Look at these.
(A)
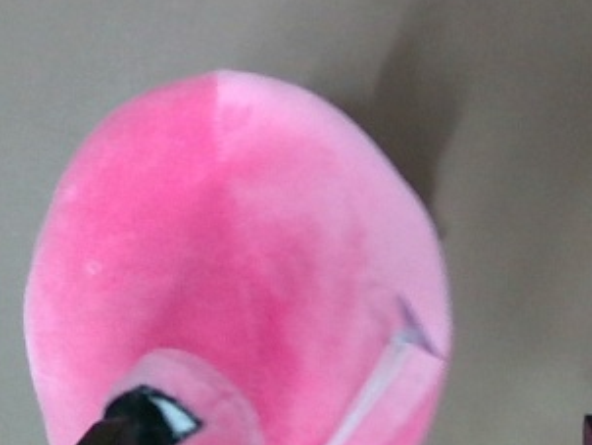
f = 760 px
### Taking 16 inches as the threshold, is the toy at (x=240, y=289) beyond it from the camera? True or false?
False

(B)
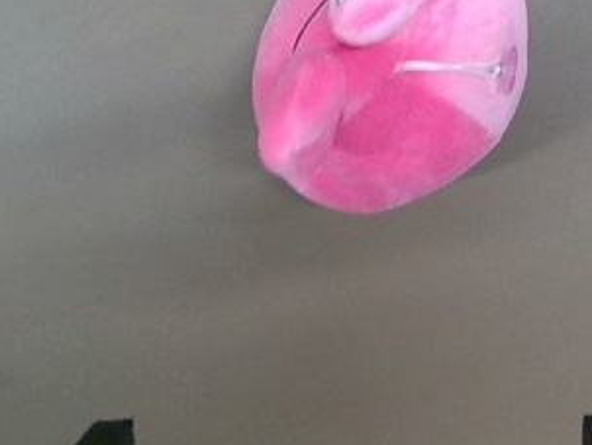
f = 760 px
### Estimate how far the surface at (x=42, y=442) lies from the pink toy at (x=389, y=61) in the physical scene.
About 18.5 inches

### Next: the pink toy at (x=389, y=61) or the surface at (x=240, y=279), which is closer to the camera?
The pink toy at (x=389, y=61)

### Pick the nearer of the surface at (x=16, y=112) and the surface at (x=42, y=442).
The surface at (x=16, y=112)

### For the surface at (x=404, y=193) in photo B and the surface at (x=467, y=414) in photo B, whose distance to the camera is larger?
The surface at (x=467, y=414) in photo B

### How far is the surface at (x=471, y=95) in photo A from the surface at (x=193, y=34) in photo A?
About 8.7 inches

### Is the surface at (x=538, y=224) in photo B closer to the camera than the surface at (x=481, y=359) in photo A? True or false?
True

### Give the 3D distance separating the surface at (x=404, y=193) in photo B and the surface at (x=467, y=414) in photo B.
About 9.3 inches

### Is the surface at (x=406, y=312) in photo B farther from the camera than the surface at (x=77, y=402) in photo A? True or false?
True

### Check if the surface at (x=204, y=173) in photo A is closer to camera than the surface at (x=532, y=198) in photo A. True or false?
True

